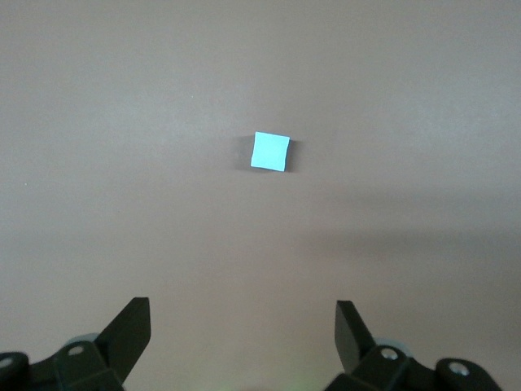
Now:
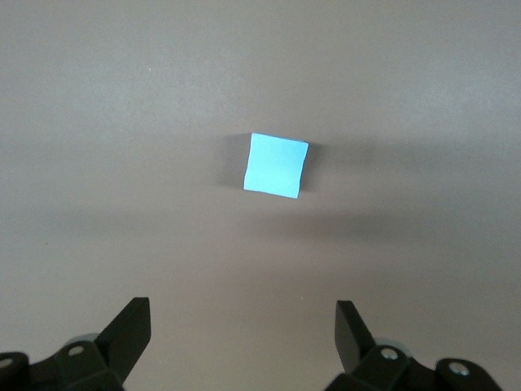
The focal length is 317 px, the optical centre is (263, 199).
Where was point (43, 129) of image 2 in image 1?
[123, 135]
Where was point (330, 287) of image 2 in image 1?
[310, 239]
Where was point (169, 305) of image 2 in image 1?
[200, 254]
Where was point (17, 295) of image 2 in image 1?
[97, 248]
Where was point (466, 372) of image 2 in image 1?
on the gripper
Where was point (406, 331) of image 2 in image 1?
[366, 271]
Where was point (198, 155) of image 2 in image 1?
[221, 149]
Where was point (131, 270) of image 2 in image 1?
[175, 229]
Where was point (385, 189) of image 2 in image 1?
[343, 169]
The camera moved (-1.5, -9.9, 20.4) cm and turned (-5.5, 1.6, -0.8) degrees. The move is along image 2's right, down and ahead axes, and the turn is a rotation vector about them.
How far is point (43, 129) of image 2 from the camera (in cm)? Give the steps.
Match in image 1: (123, 135)
Lens distortion: small
Corrected for the turn = (123, 135) rotated by (5.5, -1.6, 0.8) degrees = (110, 99)
Disparity in x = 110 - 43 = 67 px
Pixels from centre = 110 - 263 = -153 px
Depth = (focal length · move right - pixels from centre · move ahead) / disparity = (317 · (-1.5) - (-153) · 20.4) / 67 = (-475.5 - (-3121.2)) / 67 = 2645.7 / 67 = 39.5 cm
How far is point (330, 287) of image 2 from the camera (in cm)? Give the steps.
Match in image 1: (310, 239)
Lens distortion: small
Corrected for the turn = (310, 239) rotated by (5.5, -1.6, 0.8) degrees = (300, 209)
Disparity in y = 209 - 287 = -78 px
Pixels from centre = 209 - 199 = 10 px
Depth = (focal length · move down - pixels from centre · move ahead) / disparity = (317 · (-9.9) - 10 · 20.4) / (-78) = (-3138.3 - 204) / (-78) = -3342.3 / (-78) = 42.9 cm
